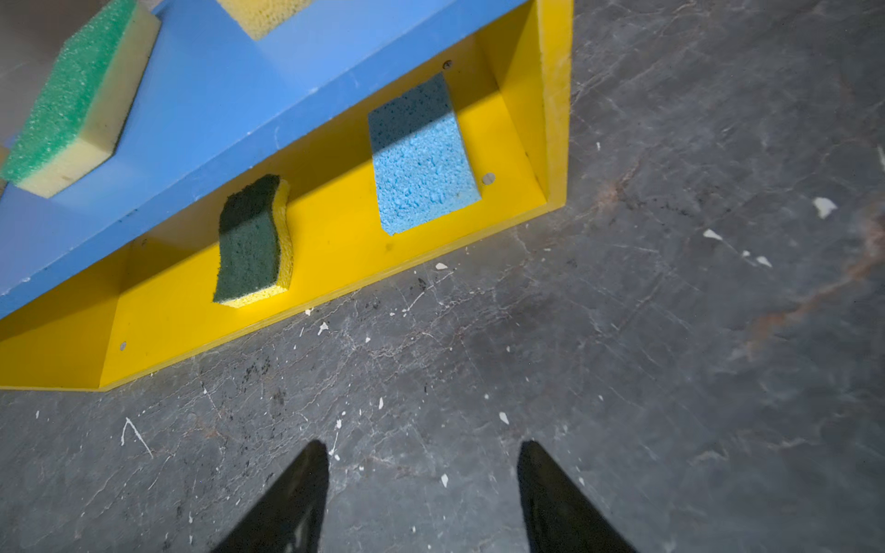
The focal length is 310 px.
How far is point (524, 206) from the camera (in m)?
0.212
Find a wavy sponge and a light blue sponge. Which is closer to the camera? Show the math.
Wavy sponge: at (253, 231), depth ≈ 27.7 cm
Light blue sponge: at (425, 183), depth ≈ 23.2 cm
Depths: 23.2 < 27.7
Closer: light blue sponge
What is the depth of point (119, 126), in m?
0.174
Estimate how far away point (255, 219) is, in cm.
28.1
